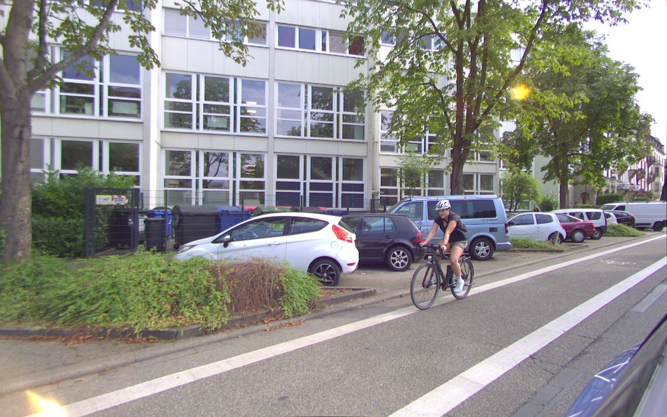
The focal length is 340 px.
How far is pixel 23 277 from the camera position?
5019 mm

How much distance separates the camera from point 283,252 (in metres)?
6.63

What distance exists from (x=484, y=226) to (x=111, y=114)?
1564cm

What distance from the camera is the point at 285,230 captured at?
22.0ft

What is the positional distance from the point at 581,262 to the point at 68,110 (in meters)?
20.5

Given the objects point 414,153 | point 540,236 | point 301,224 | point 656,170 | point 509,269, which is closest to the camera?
point 301,224

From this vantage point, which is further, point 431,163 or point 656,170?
point 656,170

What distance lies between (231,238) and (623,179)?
67.1m

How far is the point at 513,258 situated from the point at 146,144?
14947 mm

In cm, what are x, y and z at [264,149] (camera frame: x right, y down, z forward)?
(-335, -274, 1797)

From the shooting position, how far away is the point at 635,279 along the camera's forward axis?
7.34 m

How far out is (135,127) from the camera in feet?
49.3

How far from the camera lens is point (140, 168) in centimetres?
1518

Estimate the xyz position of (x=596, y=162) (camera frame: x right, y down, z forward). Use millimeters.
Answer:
(17418, -2659, 22418)

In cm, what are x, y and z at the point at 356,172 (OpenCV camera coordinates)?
(171, -192, 2124)

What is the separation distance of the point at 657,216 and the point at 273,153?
30.3 metres

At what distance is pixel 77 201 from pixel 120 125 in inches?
241

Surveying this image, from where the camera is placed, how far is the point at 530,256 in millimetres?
10792

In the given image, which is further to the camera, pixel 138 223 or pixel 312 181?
pixel 312 181

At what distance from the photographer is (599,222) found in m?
18.6

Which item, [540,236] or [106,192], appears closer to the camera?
[106,192]

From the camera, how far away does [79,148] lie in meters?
17.9

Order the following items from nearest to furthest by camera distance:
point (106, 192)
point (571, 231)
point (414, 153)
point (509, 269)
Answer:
point (509, 269) → point (106, 192) → point (571, 231) → point (414, 153)
